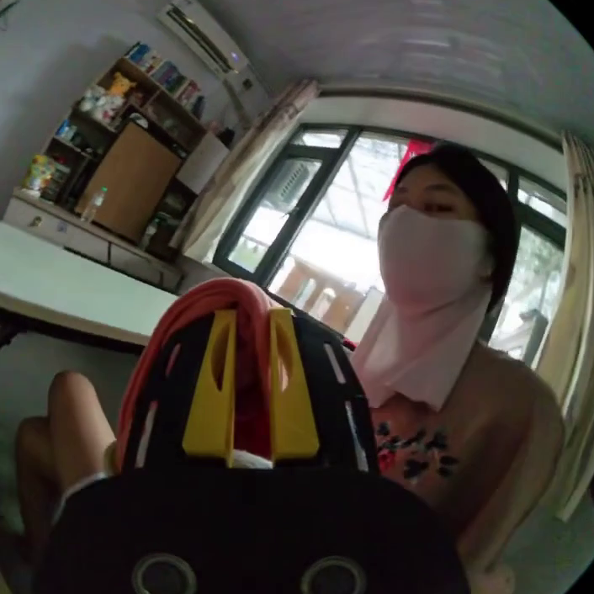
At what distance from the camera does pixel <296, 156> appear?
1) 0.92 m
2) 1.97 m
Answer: 2
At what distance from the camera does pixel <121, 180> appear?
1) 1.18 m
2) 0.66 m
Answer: 1
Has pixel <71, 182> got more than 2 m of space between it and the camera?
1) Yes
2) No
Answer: 2
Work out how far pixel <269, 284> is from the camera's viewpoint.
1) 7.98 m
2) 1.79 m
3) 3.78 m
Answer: 2
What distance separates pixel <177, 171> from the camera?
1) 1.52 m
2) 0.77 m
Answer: 1
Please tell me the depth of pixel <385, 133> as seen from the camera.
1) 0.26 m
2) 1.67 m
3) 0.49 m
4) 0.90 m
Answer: 2
